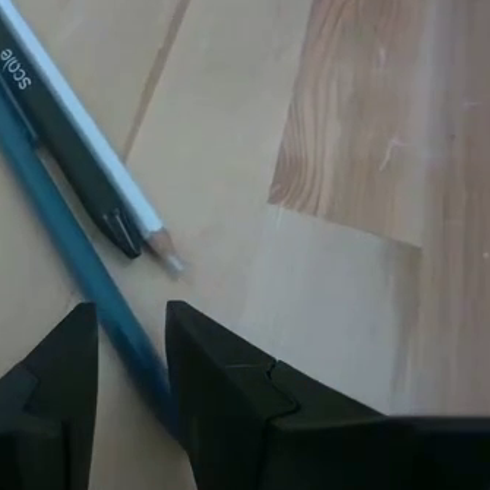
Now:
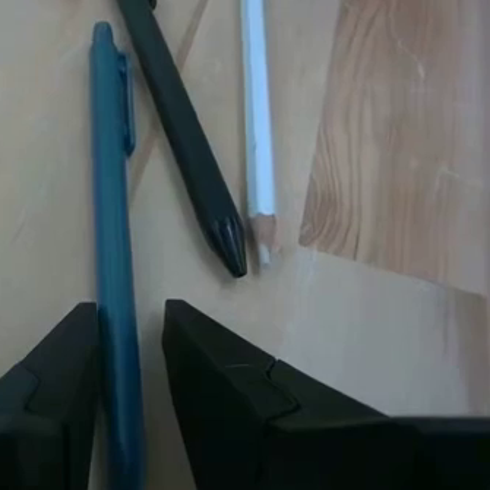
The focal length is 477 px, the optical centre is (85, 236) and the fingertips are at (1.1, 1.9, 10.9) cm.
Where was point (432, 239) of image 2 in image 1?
[381, 199]
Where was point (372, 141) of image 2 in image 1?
[336, 114]
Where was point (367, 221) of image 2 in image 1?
[327, 183]
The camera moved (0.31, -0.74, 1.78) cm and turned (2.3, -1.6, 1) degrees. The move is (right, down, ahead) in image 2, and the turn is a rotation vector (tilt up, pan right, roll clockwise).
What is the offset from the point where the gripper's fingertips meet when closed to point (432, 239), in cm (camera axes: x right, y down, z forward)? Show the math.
Same point in image 1: (381, 199)
Lens distortion: small
Without the rotation = (381, 199) rotated by (-2.3, 1.6, -1) degrees = (398, 212)
Parallax in x = 398 − 432 = -34 px
Pixels from centre = 398 − 85 = 313 px
Depth = (focal length × move right − pixels from centre × move ahead) ÷ parallax = (477 × 0.31 − 313 × 1.78) ÷ (-34) = (147.87 − 557.14) ÷ (-34) = -409.27 ÷ (-34) = 12.0 cm
Right of the camera = (x − centre x) × depth ÷ focal length = (432 − 85) × 12.0 ÷ 477 = 8.7 cm
Down from the camera = (y − centre y) × depth ÷ focal length = (239 − 236) × 12.0 ÷ 477 = 0.1 cm
From the fingertips = (right, down, depth) − fingertips = (8.7, 0.1, 12.0) − (1.1, 1.9, 10.9) = (7.6, -1.8, 1.1) cm
Would the fingertips close on that exact spot? no
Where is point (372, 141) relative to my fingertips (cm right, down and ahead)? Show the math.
Same point in image 1: (336, 114)
Lens distortion: small
Without the rotation = (336, 114) rotated by (-2.3, 1.6, -1) degrees = (349, 128)
Parallax in x = 349 − 372 = -23 px
Pixels from centre = 349 − 85 = 264 px
Depth = (focal length × move right − pixels from centre × move ahead) ÷ parallax = (477 × 0.31 − 264 × 1.78) ÷ (-23) = (147.87 − 469.92) ÷ (-23) = -322.05 ÷ (-23) = 14.0 cm
Right of the camera = (x − centre x) × depth ÷ focal length = (372 − 85) × 14.0 ÷ 477 = 8.4 cm
Down from the camera = (y − centre y) × depth ÷ focal length = (141 − 236) × 14.0 ÷ 477 = -2.8 cm
From the fingertips = (right, down, depth) − fingertips = (8.4, -2.8, 14.0) − (1.1, 1.9, 10.9) = (7.3, -4.7, 3.1) cm
Would the fingertips close on that exact spot? no
